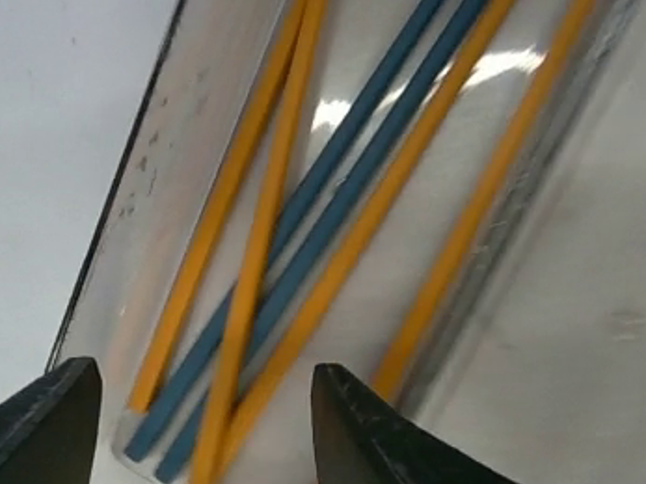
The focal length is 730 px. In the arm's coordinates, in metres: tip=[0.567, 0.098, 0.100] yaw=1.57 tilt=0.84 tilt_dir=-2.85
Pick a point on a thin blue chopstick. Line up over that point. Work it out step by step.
Thin blue chopstick: pixel (347, 194)
Spot straight below the gripper: (278, 337)
Gap right in the image: about 0.019 m
Gap up in the image: about 0.040 m
Image right, in the arm's axes = (cos(yaw), sin(yaw)) = (cos(1.57), sin(1.57)) = (0.001, 1.000)
Image up, in the arm's axes = (-sin(yaw), cos(yaw)) = (-1.000, 0.001)
Move = gap right * image right + gap up * image up = 0.019 * (0.001, 1.000) + 0.040 * (-1.000, 0.001) = (-0.040, 0.019) m
Target = tip + move = (0.567, 0.098) + (-0.040, 0.019) = (0.527, 0.117) m
Length of the move = sqrt((-0.040)^2 + 0.019^2) = 0.044 m
Lined up already (within 0.02 m)? 0.044 >= 0.02, so no
